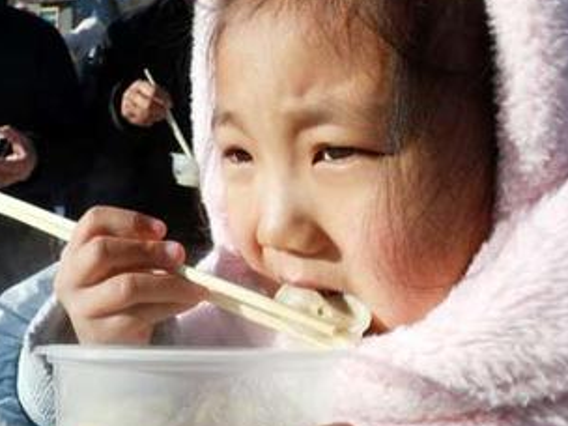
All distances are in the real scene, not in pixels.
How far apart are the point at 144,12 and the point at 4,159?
36.9 inches

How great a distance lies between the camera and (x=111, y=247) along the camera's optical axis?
3.39 feet

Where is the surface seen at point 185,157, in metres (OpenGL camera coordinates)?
(-0.37, 0.21, -2.66)

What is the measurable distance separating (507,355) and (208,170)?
0.68 meters

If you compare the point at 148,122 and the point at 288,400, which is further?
the point at 148,122

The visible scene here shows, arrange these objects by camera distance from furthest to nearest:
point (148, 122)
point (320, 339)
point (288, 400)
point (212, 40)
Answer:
point (148, 122) → point (212, 40) → point (320, 339) → point (288, 400)

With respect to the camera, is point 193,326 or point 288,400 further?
point 193,326

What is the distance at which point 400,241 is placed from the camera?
1000 mm

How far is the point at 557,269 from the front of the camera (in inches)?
34.9

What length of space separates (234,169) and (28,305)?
66cm

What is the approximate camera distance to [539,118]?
944 millimetres

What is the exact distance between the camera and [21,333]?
1.51m

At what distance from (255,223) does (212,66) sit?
1.00 feet

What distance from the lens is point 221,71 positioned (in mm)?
1128

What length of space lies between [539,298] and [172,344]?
0.66m

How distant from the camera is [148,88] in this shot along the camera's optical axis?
8.48 feet

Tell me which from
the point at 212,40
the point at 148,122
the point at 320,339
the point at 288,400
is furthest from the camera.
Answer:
the point at 148,122

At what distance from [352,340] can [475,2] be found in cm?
50

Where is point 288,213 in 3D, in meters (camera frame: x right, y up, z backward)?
(0.00, 0.00, -1.02)

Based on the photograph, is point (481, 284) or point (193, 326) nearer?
point (481, 284)

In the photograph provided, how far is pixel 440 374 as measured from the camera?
2.91ft

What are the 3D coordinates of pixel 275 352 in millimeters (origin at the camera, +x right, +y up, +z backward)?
(-11, -139, -752)

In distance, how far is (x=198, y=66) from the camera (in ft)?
4.40
